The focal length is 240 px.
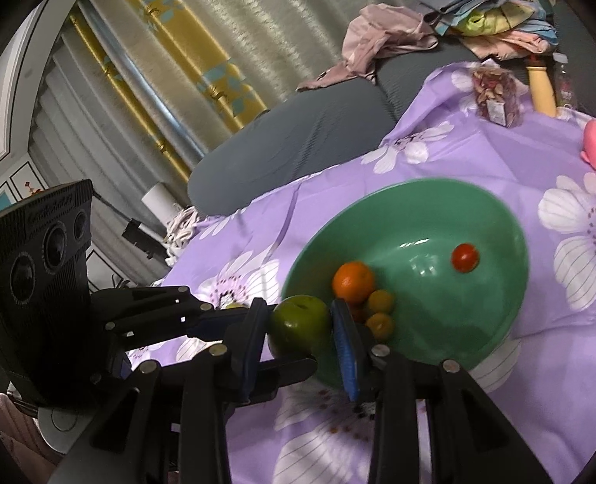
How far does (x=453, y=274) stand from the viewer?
19.5 centimetres

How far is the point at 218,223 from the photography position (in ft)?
2.434

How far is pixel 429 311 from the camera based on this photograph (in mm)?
188

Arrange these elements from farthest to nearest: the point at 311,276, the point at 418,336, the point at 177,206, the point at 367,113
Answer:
1. the point at 177,206
2. the point at 367,113
3. the point at 311,276
4. the point at 418,336

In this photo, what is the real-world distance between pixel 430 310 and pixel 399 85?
511mm

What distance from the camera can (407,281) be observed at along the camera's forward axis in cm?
22.6

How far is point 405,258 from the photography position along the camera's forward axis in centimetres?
24.2

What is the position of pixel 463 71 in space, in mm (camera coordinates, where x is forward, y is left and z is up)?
(322, -360, 375)

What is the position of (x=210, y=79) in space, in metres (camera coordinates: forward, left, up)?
(0.865, 0.409, 0.754)

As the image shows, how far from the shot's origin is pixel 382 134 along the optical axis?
20.65 inches

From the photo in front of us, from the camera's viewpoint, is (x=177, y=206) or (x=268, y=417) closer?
(x=268, y=417)

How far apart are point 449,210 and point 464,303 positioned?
90 mm

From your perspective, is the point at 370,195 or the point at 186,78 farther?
the point at 186,78

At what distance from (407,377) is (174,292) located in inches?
5.47

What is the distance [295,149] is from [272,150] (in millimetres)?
71

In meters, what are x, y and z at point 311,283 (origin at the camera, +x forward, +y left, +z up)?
(0.240, -0.014, -0.042)

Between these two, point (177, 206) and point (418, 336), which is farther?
point (177, 206)

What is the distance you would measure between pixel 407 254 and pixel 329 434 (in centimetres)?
19.5

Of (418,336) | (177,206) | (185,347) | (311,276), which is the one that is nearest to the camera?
(418,336)

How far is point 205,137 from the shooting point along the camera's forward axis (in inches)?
42.40

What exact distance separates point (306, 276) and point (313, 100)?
522mm

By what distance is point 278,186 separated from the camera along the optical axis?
27.26 inches

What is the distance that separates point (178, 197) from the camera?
1354 mm
